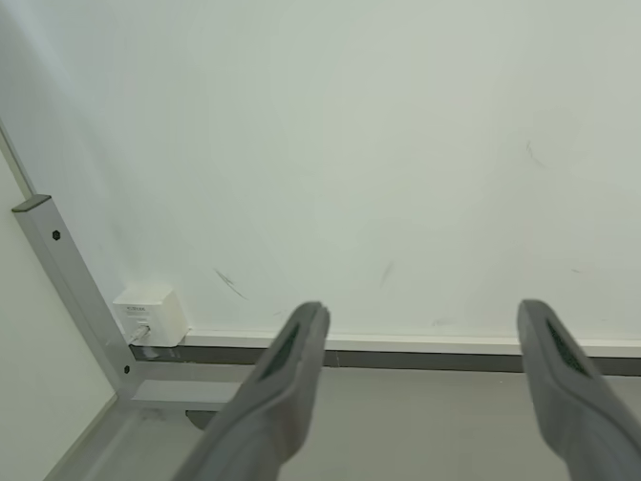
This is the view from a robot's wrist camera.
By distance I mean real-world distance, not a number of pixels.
Question: Compute the norm of the vector from the spot at pixel <626, 222> to the spot at pixel <495, 127>.
Answer: 209 millimeters.

Question: Camera distance of the spot at pixel <424, 84>?
Answer: 525 millimeters.

Question: Camera-to-spot at pixel <626, 222> range?
Answer: 534 millimeters.

Question: What's the distance from my viewpoint to the spot at pixel <448, 25>?
Answer: 487 millimeters.

